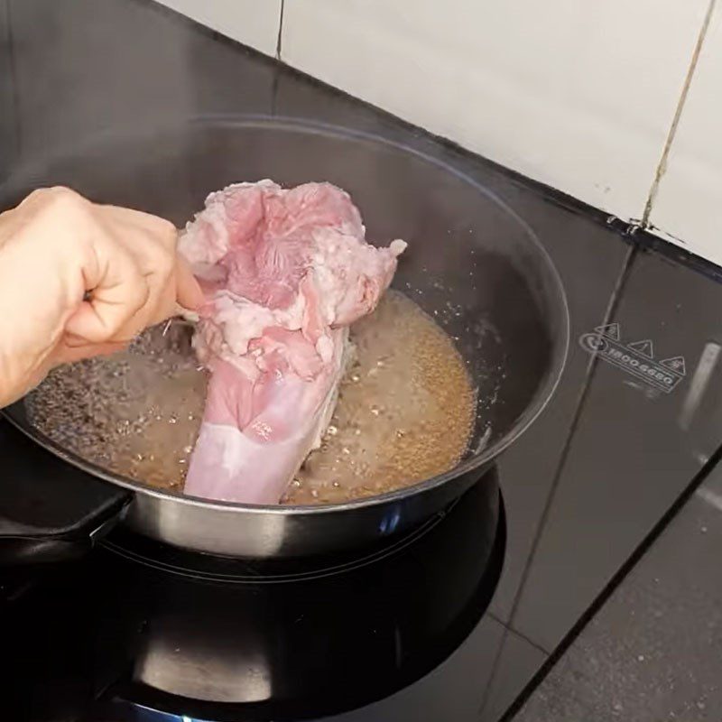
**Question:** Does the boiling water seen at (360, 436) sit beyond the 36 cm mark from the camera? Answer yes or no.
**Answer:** Yes

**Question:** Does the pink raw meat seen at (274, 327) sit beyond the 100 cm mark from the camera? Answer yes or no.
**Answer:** No

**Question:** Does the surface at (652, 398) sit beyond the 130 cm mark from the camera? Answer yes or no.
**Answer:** No

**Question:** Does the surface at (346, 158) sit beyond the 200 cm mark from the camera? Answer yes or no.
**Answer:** No

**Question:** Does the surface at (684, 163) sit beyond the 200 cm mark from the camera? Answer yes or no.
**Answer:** No

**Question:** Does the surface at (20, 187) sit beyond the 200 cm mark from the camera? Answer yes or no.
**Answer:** No

